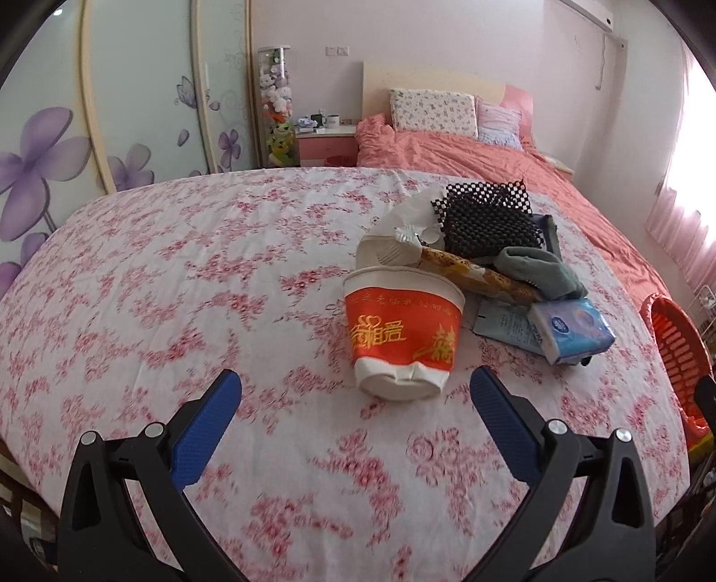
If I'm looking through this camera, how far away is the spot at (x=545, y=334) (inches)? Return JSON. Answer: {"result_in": 6.6}
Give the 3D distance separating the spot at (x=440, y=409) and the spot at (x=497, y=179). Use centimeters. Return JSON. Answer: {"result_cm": 138.2}
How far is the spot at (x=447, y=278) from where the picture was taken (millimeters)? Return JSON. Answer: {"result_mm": 193}
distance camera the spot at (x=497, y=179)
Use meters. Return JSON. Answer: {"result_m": 1.187}
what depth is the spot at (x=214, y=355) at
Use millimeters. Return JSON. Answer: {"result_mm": 187}
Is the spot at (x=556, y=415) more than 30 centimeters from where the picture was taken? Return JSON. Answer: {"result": false}
